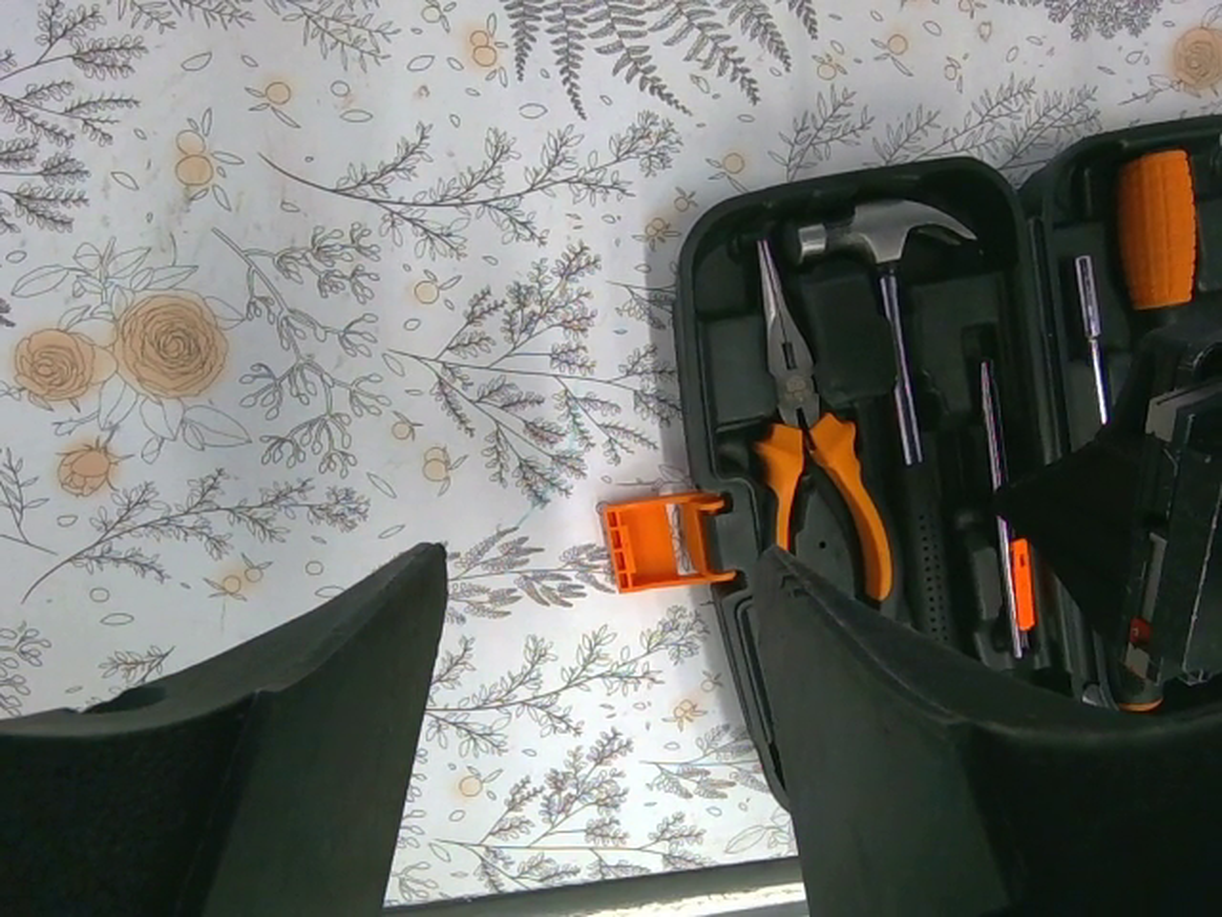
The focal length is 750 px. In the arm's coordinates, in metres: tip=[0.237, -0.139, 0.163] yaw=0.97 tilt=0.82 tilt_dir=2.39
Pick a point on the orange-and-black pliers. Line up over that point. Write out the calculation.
Orange-and-black pliers: at (804, 434)
Where the gripper would land: (543, 487)
Gap right in the image ≈ 0.101 m
Gap up in the image ≈ 0.021 m
Image right, in the arm's axes = (cos(yaw), sin(yaw)) = (cos(0.97), sin(0.97)) = (0.565, 0.825)
Image up, in the arm's axes = (-sin(yaw), cos(yaw)) = (-0.825, 0.565)
Move = gap right × image right + gap up × image up = 0.101 × (0.565, 0.825) + 0.021 × (-0.825, 0.565) = (0.040, 0.095) m
Goal = tip + move = (0.237, -0.139) + (0.040, 0.095) = (0.277, -0.044) m
Length of the move = √(0.040² + 0.095²) = 0.103 m
Lined up to begin with (within 0.02 m)? 0.103 ≥ 0.02, so no
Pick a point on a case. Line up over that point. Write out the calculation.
Case: at (995, 297)
Where the gripper would land: (543, 487)
Gap right in the image ≈ 0.177 m
Gap up in the image ≈ 0.076 m
Image right, in the arm's axes = (cos(yaw), sin(yaw)) = (cos(0.97), sin(0.97)) = (0.565, 0.825)
Image up, in the arm's axes = (-sin(yaw), cos(yaw)) = (-0.825, 0.565)
Move = gap right × image right + gap up × image up = 0.177 × (0.565, 0.825) + 0.076 × (-0.825, 0.565) = (0.037, 0.189) m
Goal = tip + move = (0.237, -0.139) + (0.037, 0.189) = (0.274, 0.050) m
Length of the move = √(0.037² + 0.189²) = 0.193 m
Lined up to begin with (within 0.02 m)? 0.193 ≥ 0.02, so no
